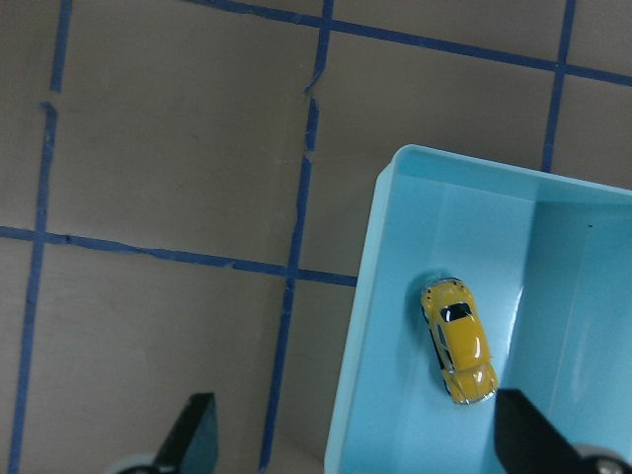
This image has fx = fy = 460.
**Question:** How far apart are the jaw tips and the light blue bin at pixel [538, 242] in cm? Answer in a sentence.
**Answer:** I'd put it at 36.7 centimetres.

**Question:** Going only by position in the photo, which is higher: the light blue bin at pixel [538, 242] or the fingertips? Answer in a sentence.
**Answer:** The light blue bin at pixel [538, 242] is higher in the photo.

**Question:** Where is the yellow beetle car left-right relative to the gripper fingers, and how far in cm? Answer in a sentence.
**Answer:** It comes to 10.8 centimetres right.

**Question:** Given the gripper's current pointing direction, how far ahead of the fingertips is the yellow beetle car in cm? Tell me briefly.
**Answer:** 26.0 centimetres forward.

